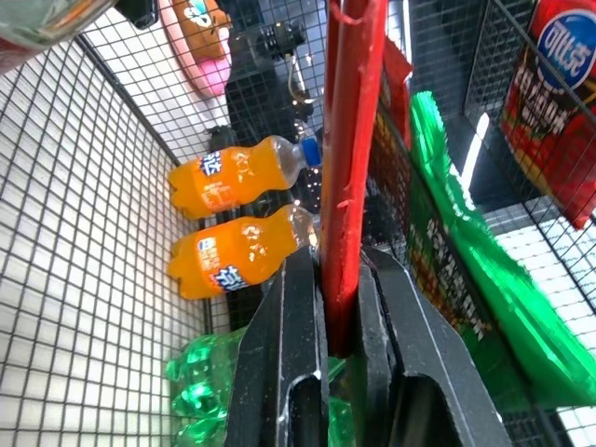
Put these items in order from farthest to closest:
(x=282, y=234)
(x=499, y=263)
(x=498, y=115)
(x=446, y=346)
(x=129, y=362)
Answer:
(x=498, y=115)
(x=282, y=234)
(x=129, y=362)
(x=499, y=263)
(x=446, y=346)

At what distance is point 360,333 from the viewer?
0.220 ft

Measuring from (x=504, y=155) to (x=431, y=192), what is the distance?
0.270 metres

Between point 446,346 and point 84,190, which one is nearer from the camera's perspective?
point 446,346

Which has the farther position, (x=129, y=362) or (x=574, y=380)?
(x=129, y=362)

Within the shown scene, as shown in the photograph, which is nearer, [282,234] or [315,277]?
[315,277]

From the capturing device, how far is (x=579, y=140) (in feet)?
0.869

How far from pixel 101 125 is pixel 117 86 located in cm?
5.8

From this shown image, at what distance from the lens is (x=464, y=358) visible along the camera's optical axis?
6.2 centimetres

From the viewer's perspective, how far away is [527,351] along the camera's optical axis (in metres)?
0.132

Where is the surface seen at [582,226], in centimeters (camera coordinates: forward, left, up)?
(32.7, -25.9, -0.5)

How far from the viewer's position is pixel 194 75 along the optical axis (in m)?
0.556

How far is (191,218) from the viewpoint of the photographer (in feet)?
1.259

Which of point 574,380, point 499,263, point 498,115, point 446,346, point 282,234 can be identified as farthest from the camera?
point 498,115

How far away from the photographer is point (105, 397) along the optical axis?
0.213 meters

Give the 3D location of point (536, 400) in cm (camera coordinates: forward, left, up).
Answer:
(13.4, -8.9, -6.6)

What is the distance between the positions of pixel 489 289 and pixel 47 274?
8.53 inches

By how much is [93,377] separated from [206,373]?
83 millimetres

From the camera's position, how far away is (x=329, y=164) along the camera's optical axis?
6.3cm

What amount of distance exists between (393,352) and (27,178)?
0.221 m

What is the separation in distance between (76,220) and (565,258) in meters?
0.408

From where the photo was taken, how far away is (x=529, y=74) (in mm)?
298

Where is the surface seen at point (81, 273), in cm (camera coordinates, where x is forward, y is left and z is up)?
(22.3, 13.1, -3.2)
